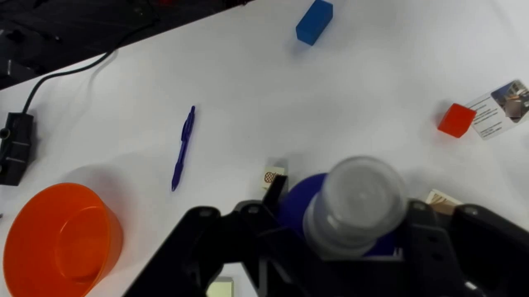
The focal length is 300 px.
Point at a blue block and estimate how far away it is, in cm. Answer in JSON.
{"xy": [315, 21], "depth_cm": 46.6}
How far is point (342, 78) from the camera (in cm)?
46.2
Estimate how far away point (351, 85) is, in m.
0.455
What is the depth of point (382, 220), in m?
0.097
